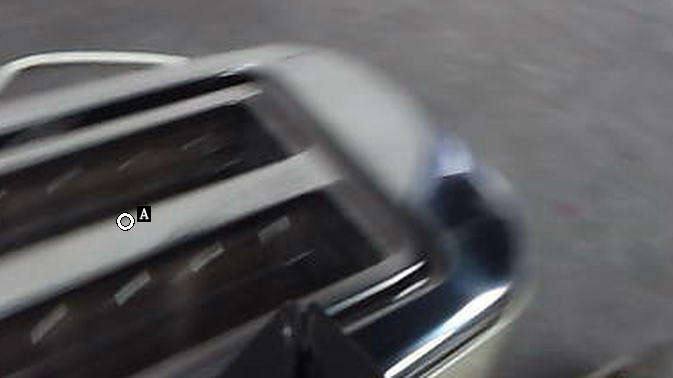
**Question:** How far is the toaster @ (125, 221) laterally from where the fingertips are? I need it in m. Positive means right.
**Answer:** -0.052

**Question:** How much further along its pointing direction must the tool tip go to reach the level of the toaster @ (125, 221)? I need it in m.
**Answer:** 0.107

